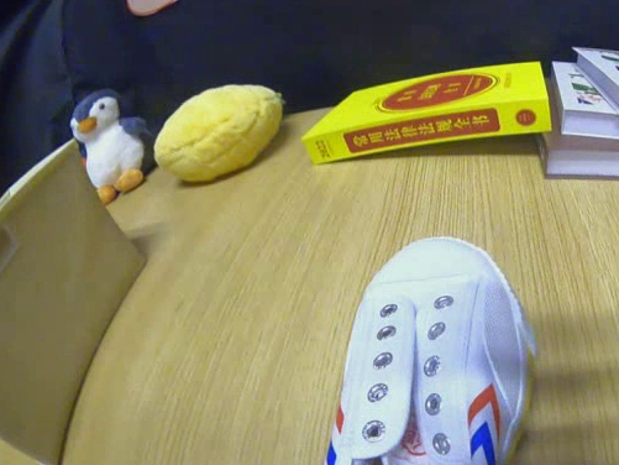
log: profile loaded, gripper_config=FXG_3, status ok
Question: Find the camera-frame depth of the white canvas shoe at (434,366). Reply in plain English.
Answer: I'd say 14.3 centimeters.

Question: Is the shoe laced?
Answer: No, its eyelets are empty, with no laces in them.

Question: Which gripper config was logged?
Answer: The logged gripper config is FXG_3.

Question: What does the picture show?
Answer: A wooden table holds a white shoe, a thick yellow book, a plush penguin, a yellow plush item, some stacked books and part of a brown box, with dark fabric behind.

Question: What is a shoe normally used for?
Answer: Wearing on the foot.

